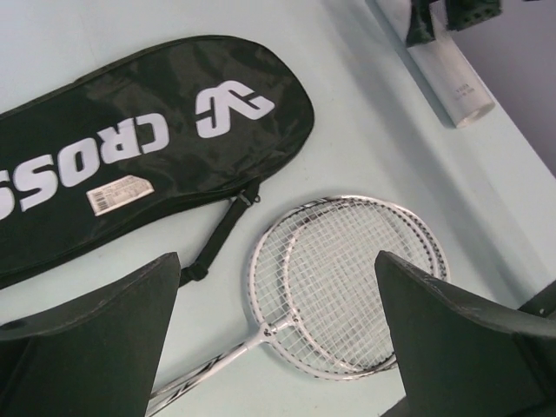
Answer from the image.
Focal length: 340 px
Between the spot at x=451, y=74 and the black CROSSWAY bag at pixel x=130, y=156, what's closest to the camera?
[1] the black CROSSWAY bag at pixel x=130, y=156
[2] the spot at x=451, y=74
1
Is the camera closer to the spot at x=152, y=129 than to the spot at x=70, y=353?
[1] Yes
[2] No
2
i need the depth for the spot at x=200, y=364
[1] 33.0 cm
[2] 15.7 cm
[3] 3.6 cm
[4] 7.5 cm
1
